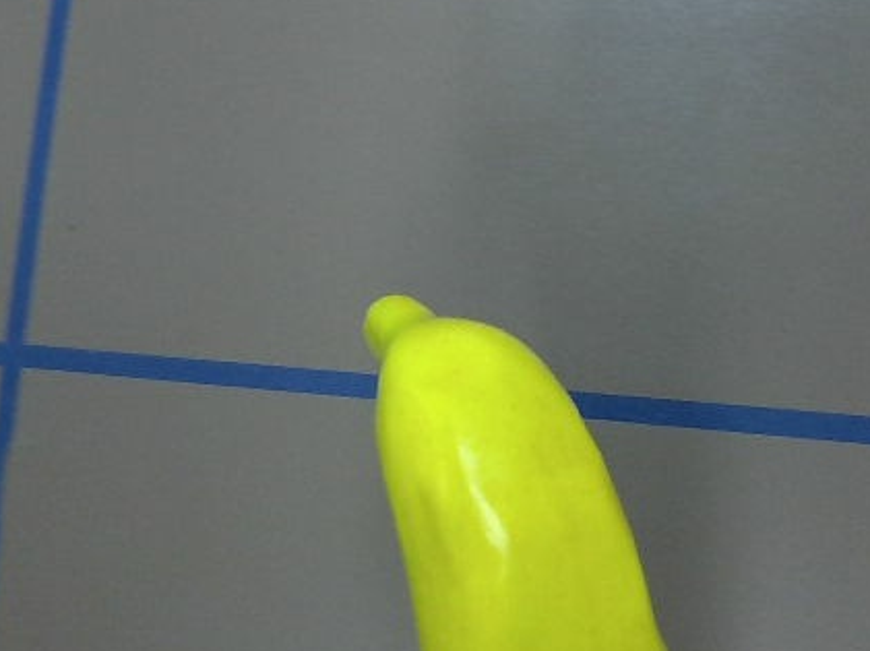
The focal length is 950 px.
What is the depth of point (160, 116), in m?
0.417
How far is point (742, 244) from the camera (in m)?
0.368
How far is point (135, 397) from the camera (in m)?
0.401
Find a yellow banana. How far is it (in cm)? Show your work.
Location: (542, 649)
Edges: (403, 554), (620, 512)
Size in pixels = sqrt((620 - 403)^2 + (554 - 512)^2) = 221 px
Actual size: about 3.5 cm
Distance from the camera = focal length * actual size / size in pixels = 950 * 3.5 / 221 = 15.0 cm
